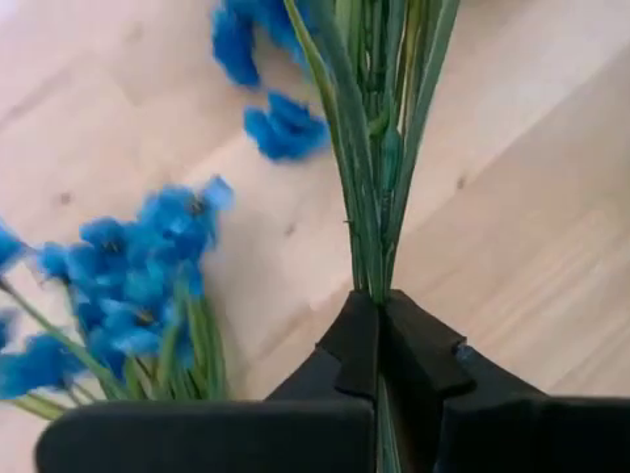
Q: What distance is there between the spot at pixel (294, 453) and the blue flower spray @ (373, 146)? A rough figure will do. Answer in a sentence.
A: Measured point to point, the spot at pixel (294, 453) and the blue flower spray @ (373, 146) are 3 inches apart.
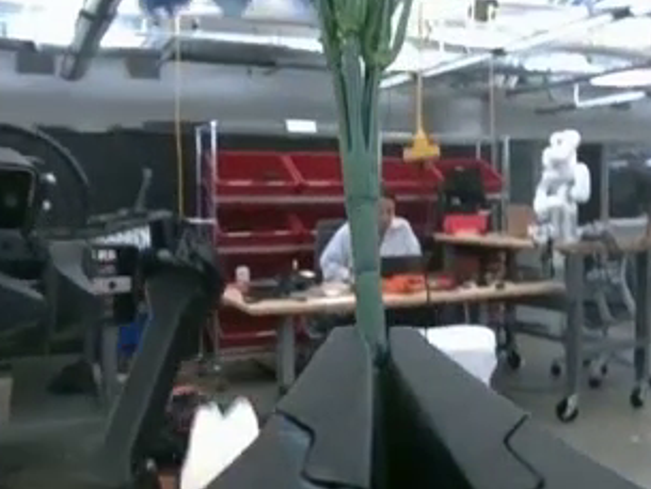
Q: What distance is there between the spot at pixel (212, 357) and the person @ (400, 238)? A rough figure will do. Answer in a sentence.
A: Measured point to point, the spot at pixel (212, 357) and the person @ (400, 238) are 54 inches apart.
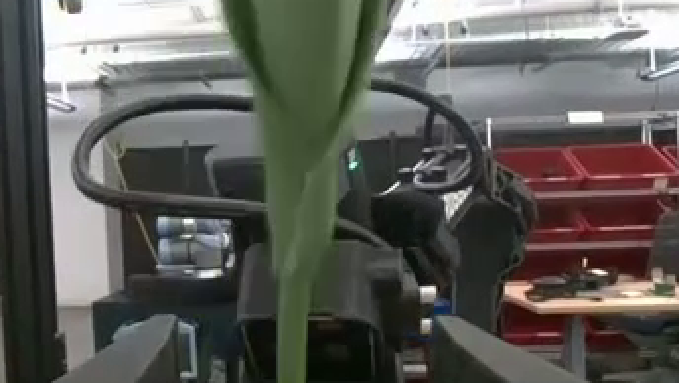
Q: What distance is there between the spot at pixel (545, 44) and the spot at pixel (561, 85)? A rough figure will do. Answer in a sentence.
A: Measured point to point, the spot at pixel (545, 44) and the spot at pixel (561, 85) are 12 inches apart.
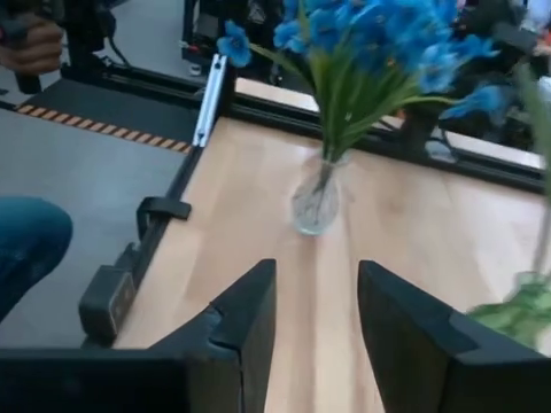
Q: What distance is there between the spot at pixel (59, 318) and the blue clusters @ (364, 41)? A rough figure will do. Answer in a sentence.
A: Measured point to point, the spot at pixel (59, 318) and the blue clusters @ (364, 41) are 49 inches apart.
